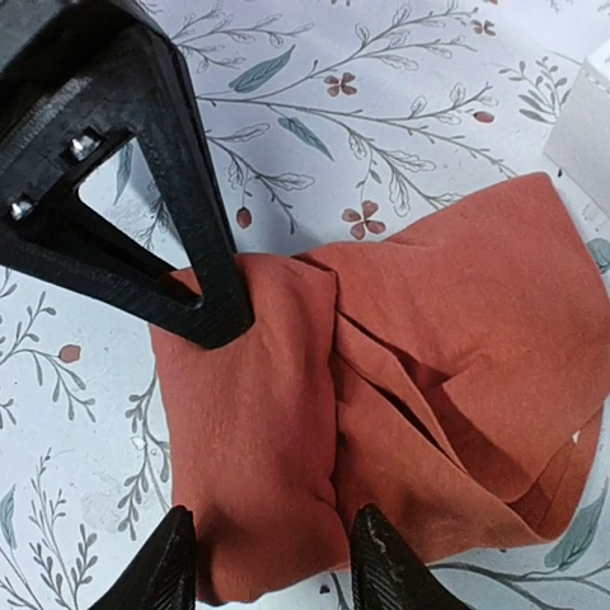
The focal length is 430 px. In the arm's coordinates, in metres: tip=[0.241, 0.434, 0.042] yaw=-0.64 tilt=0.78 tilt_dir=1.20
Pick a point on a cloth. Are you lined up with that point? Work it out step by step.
Cloth: pixel (423, 374)
Spot straight below the gripper: (271, 523)
Offset right in the picture ≈ 0.038 m
Offset up in the picture ≈ 0.036 m
Picture right, in the arm's axes = (cos(yaw), sin(yaw)) = (cos(-0.64), sin(-0.64)) = (0.802, -0.597)
Picture up, in the arm's axes = (-sin(yaw), cos(yaw)) = (0.597, 0.802)
Move = offset right × picture right + offset up × picture up = 0.038 × (0.802, -0.597) + 0.036 × (0.597, 0.802) = (0.052, 0.006) m
New position = tip + move = (0.241, 0.434) + (0.052, 0.006) = (0.293, 0.440) m
Length of the move = √(0.052² + 0.006²) = 0.052 m
Lined up (within 0.02 m)? 0.052 ≥ 0.02, so no
